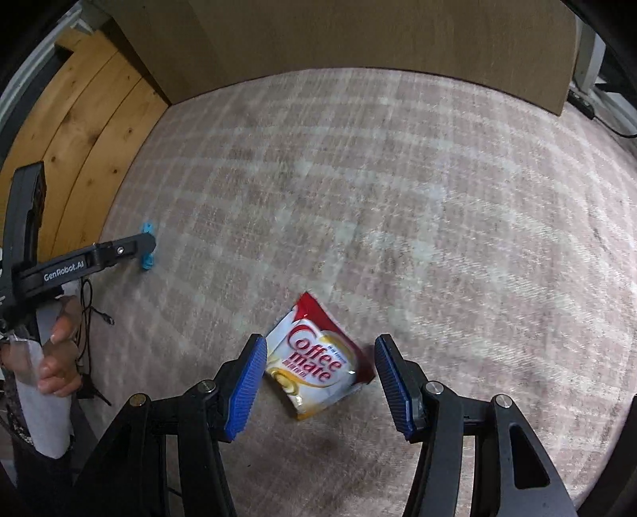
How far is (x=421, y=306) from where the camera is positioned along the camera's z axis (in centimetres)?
12.9

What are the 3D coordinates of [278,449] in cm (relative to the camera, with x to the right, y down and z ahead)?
(-2.8, 12.1, 13.4)

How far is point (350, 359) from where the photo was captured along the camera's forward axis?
0.13 m

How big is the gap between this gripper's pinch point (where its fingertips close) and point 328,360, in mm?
14

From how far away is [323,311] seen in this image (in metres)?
0.14

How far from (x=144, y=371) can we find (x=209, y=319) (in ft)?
0.39

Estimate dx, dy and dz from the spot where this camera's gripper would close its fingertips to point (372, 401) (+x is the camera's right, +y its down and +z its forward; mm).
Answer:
(29, 37, -4)

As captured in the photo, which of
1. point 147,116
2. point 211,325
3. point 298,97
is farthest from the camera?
point 147,116

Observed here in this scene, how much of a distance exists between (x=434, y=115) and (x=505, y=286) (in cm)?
13.8

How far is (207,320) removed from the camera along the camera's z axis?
0.571 ft

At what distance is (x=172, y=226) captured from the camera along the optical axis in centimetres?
21.6

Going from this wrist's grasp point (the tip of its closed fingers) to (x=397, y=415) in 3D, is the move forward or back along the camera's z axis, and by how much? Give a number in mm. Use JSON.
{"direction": "back", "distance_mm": 53}

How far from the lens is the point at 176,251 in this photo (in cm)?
20.4

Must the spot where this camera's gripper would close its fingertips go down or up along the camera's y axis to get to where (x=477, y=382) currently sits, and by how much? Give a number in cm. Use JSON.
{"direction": "down", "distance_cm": 2.6}

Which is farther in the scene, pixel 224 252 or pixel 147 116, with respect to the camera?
pixel 147 116

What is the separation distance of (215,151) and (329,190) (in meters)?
0.15

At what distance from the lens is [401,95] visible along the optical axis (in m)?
0.16

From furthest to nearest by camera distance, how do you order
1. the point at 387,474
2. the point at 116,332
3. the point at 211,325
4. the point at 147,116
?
the point at 147,116, the point at 116,332, the point at 211,325, the point at 387,474

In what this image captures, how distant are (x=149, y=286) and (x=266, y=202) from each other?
0.16m

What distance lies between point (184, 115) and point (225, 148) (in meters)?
0.17

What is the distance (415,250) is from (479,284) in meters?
0.04

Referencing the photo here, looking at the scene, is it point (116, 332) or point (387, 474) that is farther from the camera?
point (116, 332)

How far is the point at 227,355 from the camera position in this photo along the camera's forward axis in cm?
16.2

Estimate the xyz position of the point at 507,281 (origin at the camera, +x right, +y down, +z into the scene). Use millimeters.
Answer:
(110, 5, 113)

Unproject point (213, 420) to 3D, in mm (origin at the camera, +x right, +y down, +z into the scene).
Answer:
(-34, 48, 64)

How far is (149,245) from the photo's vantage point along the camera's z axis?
193mm
